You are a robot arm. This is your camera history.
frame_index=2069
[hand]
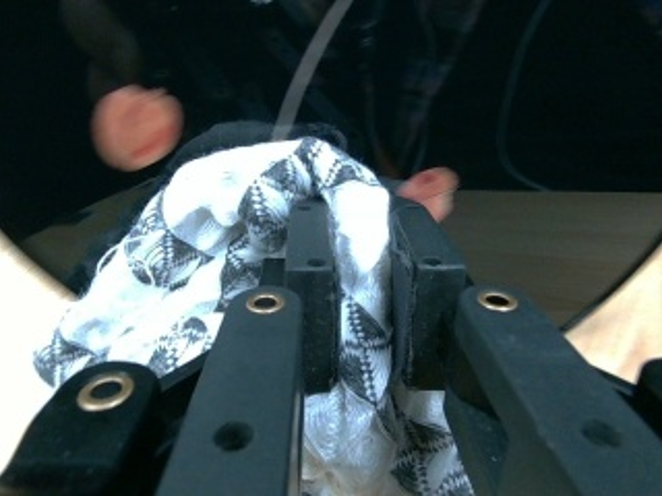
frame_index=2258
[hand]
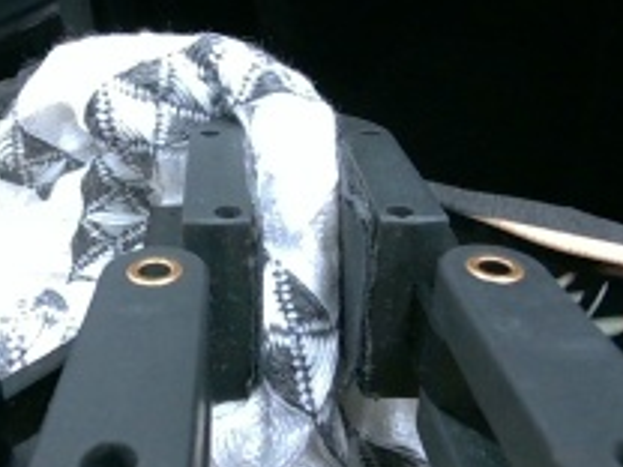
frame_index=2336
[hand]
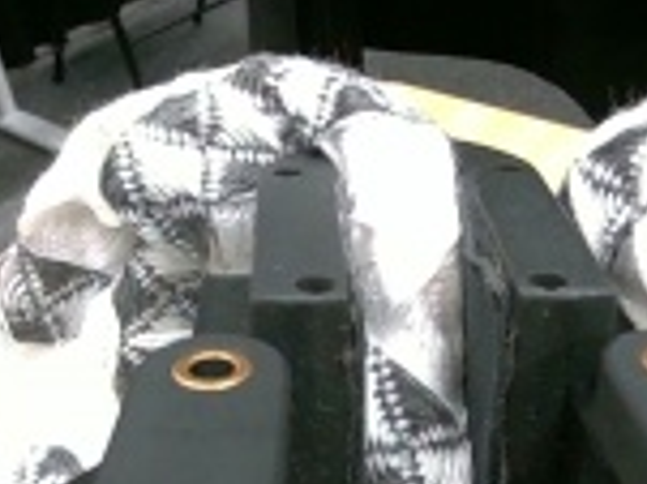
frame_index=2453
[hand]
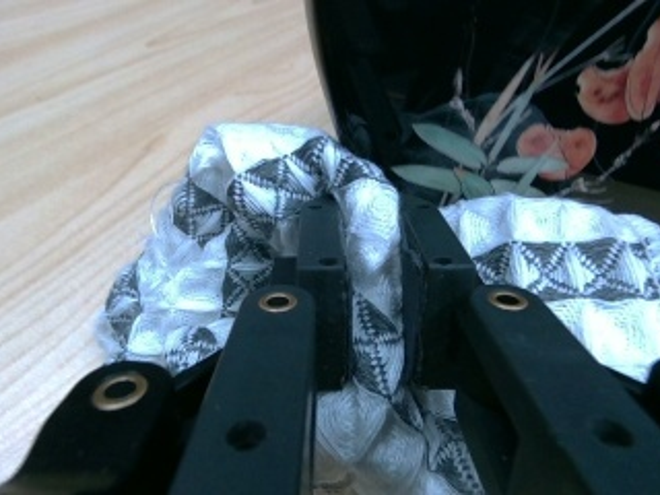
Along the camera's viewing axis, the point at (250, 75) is 22.7 centimeters out.
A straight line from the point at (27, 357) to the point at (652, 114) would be 17.4 centimeters long.
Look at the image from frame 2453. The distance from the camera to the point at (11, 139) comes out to 18.6 centimeters.
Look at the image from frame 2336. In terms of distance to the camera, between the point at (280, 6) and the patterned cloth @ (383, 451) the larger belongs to the point at (280, 6).
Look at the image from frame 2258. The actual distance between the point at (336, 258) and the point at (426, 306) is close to 1.9 centimeters.
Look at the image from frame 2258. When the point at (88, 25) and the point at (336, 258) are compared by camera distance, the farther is the point at (88, 25).
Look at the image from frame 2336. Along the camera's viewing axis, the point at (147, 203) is 11.3 centimeters out.
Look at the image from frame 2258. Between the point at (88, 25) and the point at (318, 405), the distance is 152.6 centimeters.
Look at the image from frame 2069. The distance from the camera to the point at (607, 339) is 16.9 centimeters.
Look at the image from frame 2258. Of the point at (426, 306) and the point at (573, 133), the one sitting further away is the point at (573, 133).
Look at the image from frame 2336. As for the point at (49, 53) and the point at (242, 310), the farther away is the point at (49, 53).
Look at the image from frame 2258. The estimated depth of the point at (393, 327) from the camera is 8.5 centimeters.
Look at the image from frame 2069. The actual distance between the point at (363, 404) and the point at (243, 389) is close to 3.2 centimeters.
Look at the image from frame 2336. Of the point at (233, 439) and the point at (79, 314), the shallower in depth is the point at (233, 439).
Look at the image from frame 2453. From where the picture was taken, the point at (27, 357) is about 13.3 centimeters away.
